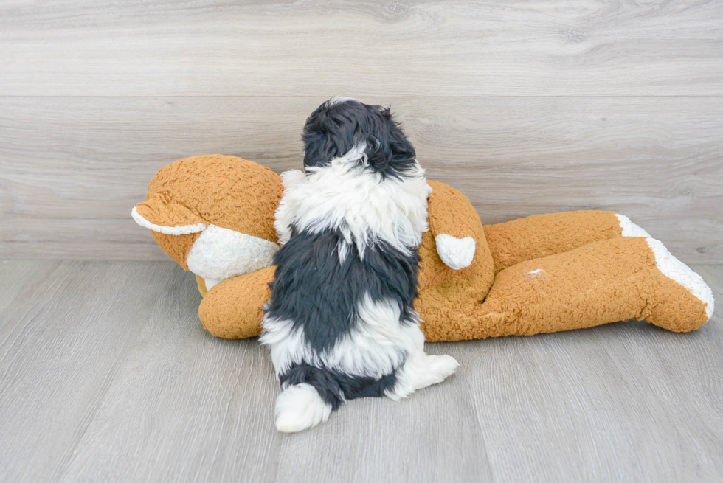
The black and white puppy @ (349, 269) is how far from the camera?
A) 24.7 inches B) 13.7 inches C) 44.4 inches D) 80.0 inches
A
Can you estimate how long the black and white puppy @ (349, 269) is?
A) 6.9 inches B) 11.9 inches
B
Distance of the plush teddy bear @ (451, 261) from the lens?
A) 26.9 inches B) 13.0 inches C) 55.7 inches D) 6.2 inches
A
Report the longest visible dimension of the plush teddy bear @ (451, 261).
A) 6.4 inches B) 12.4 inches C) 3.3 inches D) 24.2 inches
D
